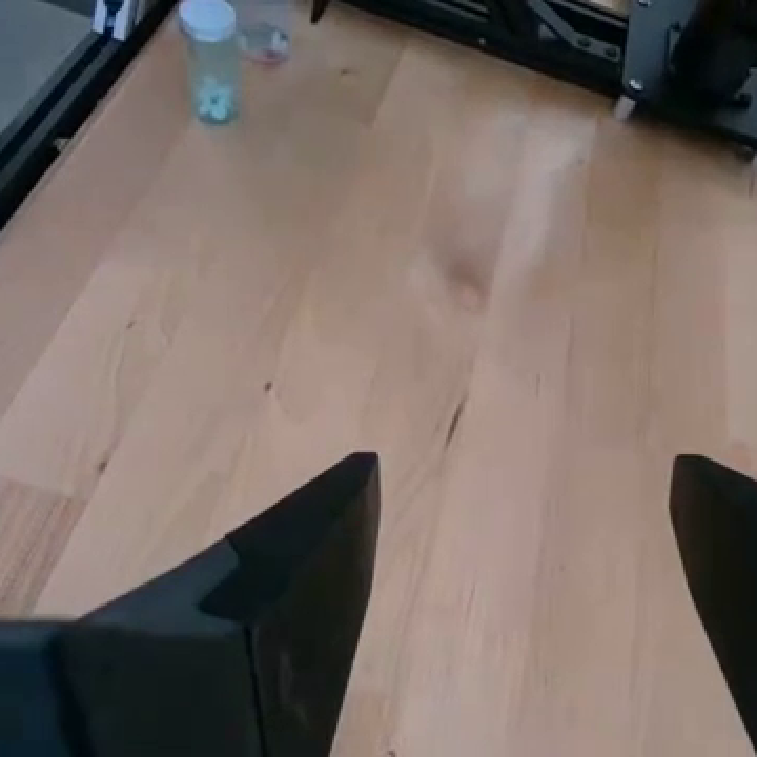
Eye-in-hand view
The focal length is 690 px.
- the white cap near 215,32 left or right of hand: left
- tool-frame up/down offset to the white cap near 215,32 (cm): up: 9.6
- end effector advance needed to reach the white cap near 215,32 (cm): 28.2
